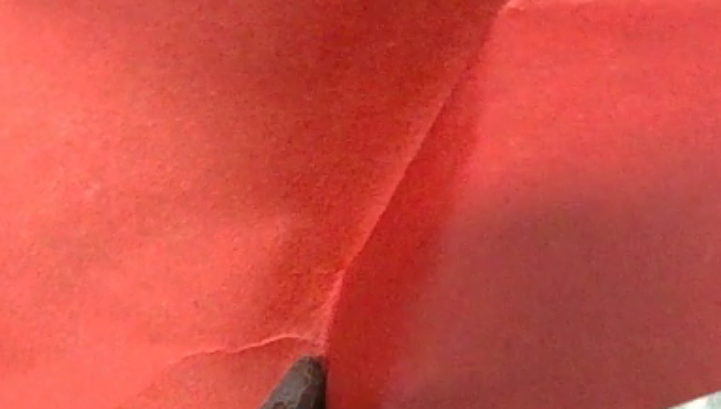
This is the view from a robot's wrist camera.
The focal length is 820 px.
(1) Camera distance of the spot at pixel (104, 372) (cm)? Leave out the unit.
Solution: 20.5
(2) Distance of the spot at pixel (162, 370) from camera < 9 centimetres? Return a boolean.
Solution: False
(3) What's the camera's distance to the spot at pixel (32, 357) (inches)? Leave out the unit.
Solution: 8.1
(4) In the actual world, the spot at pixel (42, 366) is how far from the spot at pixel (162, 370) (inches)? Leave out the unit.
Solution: 1.2
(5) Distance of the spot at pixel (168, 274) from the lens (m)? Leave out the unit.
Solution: 0.207
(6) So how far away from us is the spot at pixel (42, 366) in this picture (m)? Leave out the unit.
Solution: 0.205
